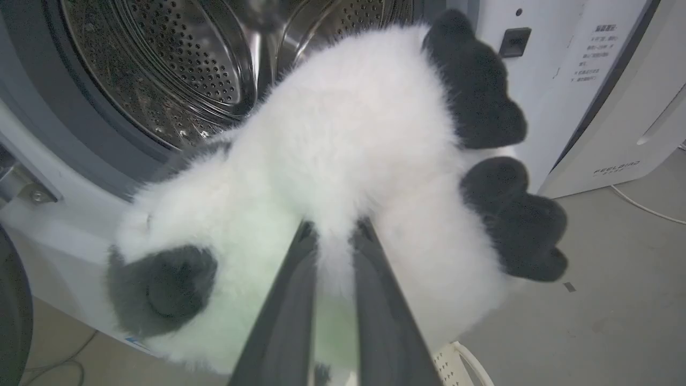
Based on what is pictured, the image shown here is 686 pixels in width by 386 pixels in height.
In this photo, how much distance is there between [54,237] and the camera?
0.234 meters

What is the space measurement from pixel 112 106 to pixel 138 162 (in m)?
0.058

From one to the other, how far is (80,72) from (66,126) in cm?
6.2

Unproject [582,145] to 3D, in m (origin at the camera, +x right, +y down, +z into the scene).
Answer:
(0.527, -0.091, 0.544)

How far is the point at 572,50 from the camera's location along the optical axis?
199mm

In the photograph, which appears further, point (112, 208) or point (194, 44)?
point (194, 44)

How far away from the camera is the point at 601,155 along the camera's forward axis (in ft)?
1.861

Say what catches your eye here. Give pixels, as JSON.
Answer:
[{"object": "steel drum", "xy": [161, 70]}]

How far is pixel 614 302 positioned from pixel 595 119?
0.376 metres

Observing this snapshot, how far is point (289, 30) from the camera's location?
1.548 feet

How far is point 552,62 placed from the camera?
211 millimetres

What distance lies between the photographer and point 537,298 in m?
0.520

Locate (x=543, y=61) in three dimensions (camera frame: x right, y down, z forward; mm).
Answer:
(174, -107, 215)

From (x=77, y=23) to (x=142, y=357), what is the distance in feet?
1.879

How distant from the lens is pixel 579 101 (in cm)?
23.7

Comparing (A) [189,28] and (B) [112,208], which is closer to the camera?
(B) [112,208]

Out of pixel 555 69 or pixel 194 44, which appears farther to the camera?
pixel 194 44

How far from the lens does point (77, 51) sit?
21.0 cm
